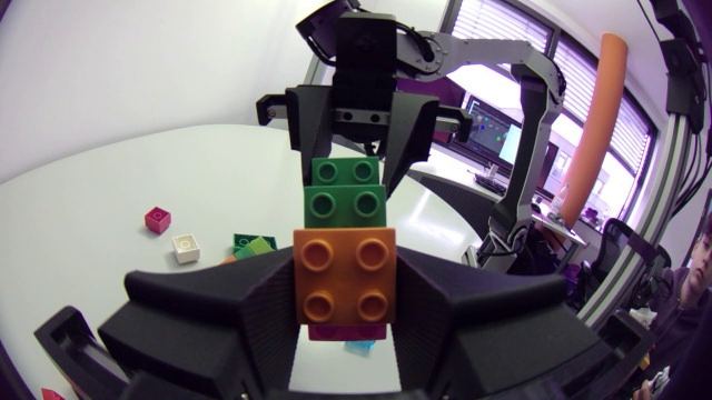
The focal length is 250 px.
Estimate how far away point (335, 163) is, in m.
0.110
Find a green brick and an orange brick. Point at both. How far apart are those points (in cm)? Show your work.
Green brick: pixel (347, 190), depth ≈ 9.3 cm
Orange brick: pixel (346, 272), depth ≈ 8.0 cm
Gap in the image plane ≈ 2.7 cm
Depth gap = 9.3 - 8.0 = 1.3 cm
Total distance = √(gap in the image plane² + depth gap²) = √(2.7² + 1.3²) = 3.0 cm
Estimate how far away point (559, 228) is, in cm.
114.0
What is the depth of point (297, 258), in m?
0.082
